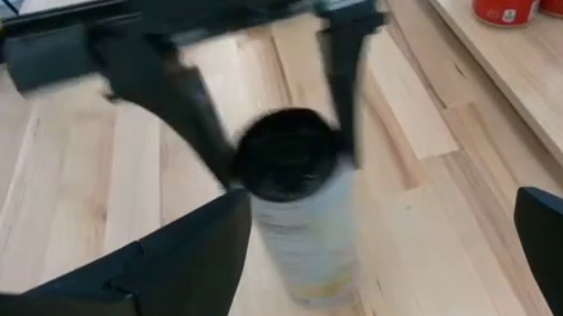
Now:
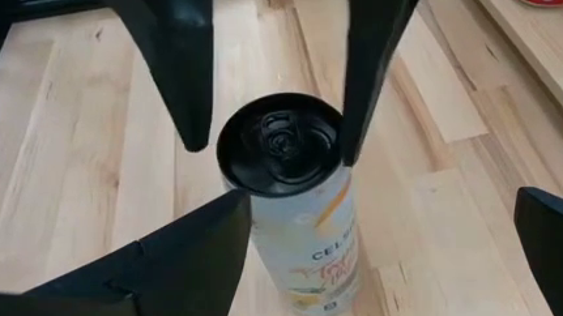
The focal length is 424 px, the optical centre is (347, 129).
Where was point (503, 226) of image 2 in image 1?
[474, 238]
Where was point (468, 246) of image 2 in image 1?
[442, 258]
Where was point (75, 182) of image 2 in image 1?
[63, 216]
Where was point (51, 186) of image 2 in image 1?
[40, 221]
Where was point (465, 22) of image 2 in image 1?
[435, 43]
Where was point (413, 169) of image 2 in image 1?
[388, 187]
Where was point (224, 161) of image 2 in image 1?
moved
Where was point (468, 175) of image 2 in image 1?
[440, 191]
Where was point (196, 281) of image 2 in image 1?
on the gripper
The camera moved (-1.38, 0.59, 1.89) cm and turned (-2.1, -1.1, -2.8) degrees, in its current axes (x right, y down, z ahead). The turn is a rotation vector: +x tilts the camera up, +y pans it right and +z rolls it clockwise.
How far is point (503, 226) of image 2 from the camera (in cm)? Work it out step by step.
In image 1: (474, 238)
Lens distortion: small
Without the rotation = (474, 238) rotated by (2.1, 1.1, 2.8) degrees = (477, 228)
Parallax in x = 477 - 503 = -26 px
Pixels from centre = 477 - 347 = 130 px
Depth = (focal length * move right - pixels from centre * move ahead) / parallax = (424 * (-1.38) - 130 * 1.89) / (-26) = (-585.12 - 245.7) / (-26) = -830.82 / (-26) = 32.0 cm
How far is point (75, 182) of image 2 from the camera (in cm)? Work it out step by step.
In image 1: (63, 216)
Lens distortion: small
Without the rotation = (63, 216) rotated by (2.1, 1.1, 2.8) degrees = (73, 185)
Parallax in y = 185 - 182 = 3 px, too small to triangulate
Estimated depth: about 35.6 cm
